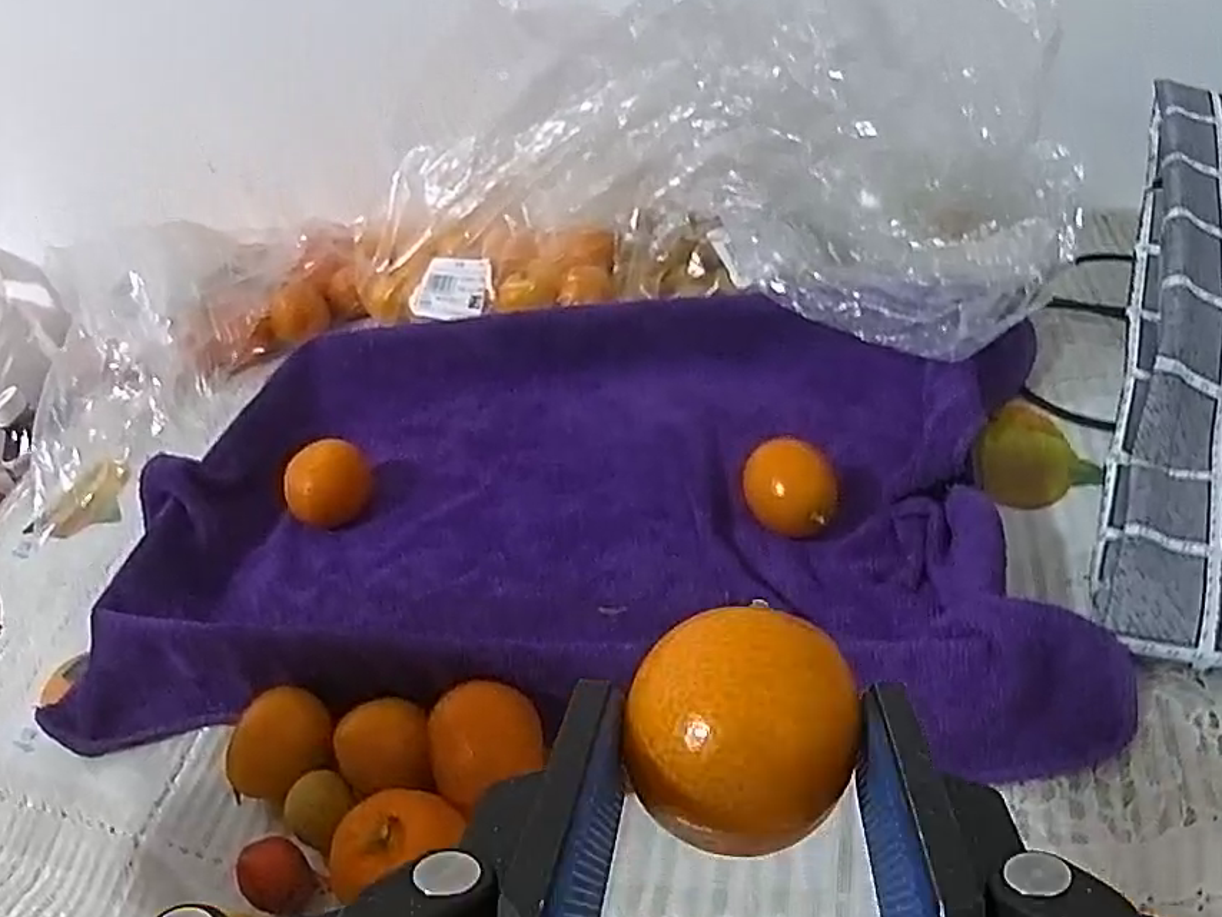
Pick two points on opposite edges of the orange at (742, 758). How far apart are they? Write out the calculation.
Physical size ≈ 3.2 cm
Edge pixels: (742, 607), (742, 856)
Size in the image = 856 - 607 = 249 px
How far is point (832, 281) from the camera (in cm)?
37.7
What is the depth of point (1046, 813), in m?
0.22
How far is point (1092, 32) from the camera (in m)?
0.44
